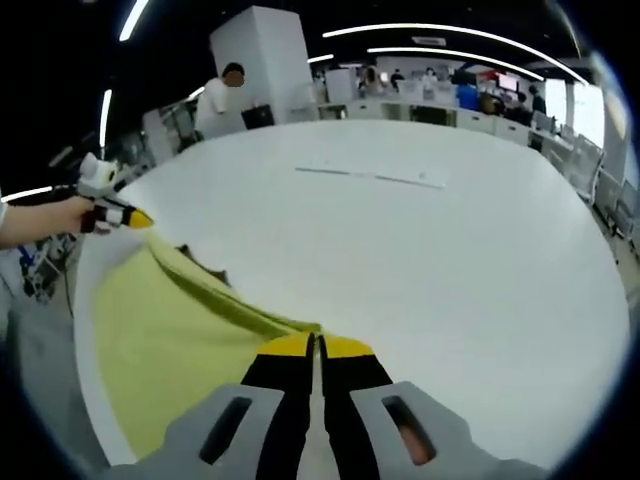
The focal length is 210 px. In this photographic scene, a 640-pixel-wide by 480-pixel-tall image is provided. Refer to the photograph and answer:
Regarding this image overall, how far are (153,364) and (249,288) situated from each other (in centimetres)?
12.9

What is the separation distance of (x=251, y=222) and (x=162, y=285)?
6.14 inches

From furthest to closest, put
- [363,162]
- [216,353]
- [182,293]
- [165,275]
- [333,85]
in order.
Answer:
[333,85]
[363,162]
[165,275]
[182,293]
[216,353]

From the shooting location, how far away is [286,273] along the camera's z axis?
20.8cm

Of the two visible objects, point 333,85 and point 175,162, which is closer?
point 175,162

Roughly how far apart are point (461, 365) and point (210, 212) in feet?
1.36

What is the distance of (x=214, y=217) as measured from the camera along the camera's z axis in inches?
13.17

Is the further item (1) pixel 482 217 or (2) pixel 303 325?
(1) pixel 482 217

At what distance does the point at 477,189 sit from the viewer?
270 millimetres

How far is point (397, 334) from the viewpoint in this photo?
5.48 inches

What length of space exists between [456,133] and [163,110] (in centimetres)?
798.2

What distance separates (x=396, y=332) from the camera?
141 mm

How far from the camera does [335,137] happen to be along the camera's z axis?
0.61 m

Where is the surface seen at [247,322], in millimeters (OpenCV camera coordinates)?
(-54, 64, 151)

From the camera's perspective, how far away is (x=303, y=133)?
0.76 meters

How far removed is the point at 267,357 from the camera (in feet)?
0.27

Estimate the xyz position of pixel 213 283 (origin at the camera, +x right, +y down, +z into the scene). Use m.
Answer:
(-0.108, 0.045, 0.201)
